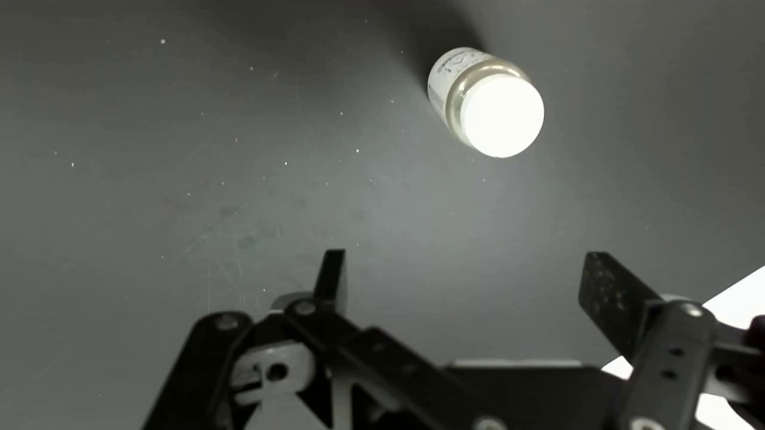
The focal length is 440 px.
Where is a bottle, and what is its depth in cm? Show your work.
Position in the image: (484, 97)
Endpoints: (463, 142), (506, 61)
Span in the image = √((506 − 463)² + (142 − 61)²) = 92 px
Real span ≈ 4.9 cm
Depth = focal length × real span ÷ span in the image = 440 × 4.9 ÷ 92 = 23.4 cm
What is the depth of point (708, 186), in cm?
37.4
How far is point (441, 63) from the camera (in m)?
0.293
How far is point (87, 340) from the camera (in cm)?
40.3
